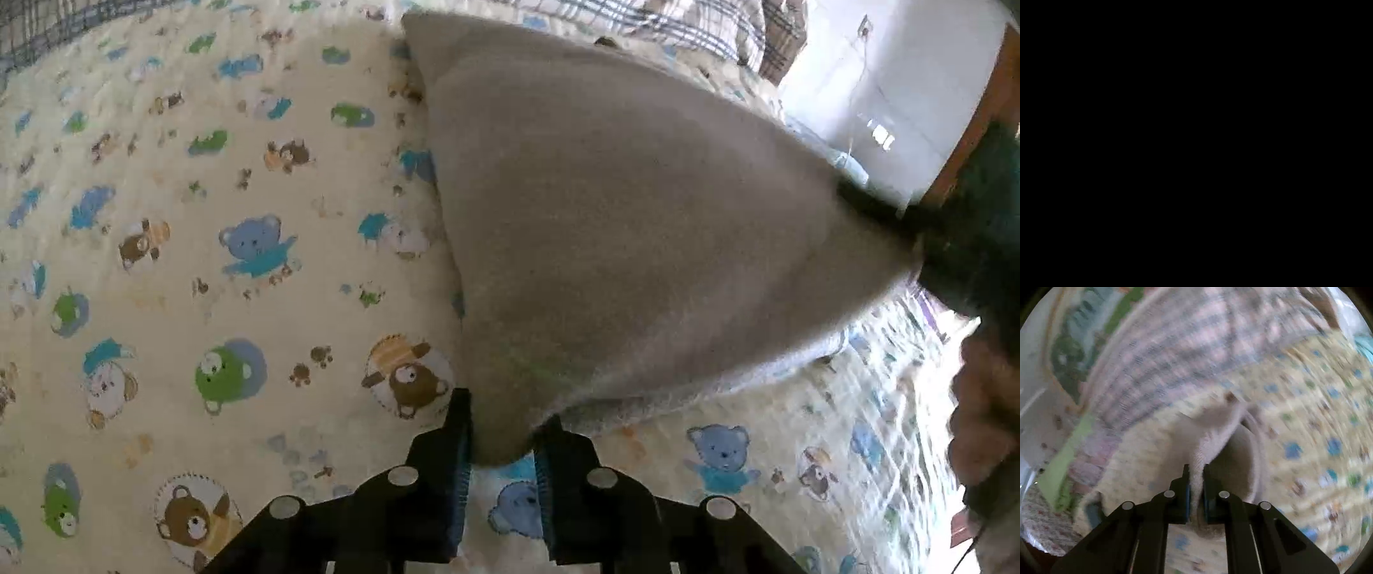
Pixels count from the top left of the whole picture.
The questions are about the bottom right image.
Can you measure the sheet at [1307, 419] to the surface at [1154, 352]?
[a] 49.0 centimeters
[b] 113.9 centimeters
[c] 74.7 centimeters
Answer:
[a]
Can you tell me which is farther away, the sheet at [1307, 419] or the surface at [1253, 360]?
[a] the sheet at [1307, 419]
[b] the surface at [1253, 360]
Answer:
[b]
depth of the surface at [1237, 358]
[a] 9.4 centimeters
[b] 18.9 centimeters
[c] 75.4 centimeters
[d] 37.7 centimeters
Answer:
[d]
